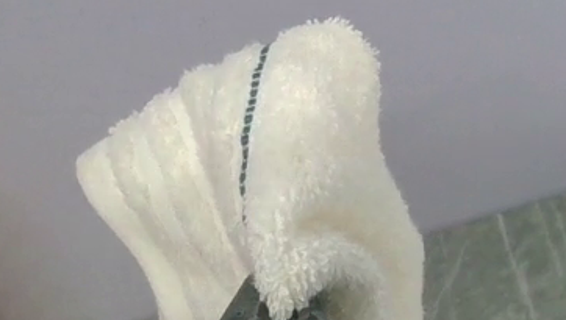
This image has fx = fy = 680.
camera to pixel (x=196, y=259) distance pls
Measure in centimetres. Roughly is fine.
The depth is 16 centimetres.
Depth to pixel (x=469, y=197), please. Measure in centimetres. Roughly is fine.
66 centimetres.
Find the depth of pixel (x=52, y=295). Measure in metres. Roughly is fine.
I'd say 0.55 metres.
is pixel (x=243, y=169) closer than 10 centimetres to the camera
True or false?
false
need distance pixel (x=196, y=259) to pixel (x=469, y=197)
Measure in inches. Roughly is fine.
About 21 inches apart.
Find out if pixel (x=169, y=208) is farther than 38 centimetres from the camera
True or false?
false
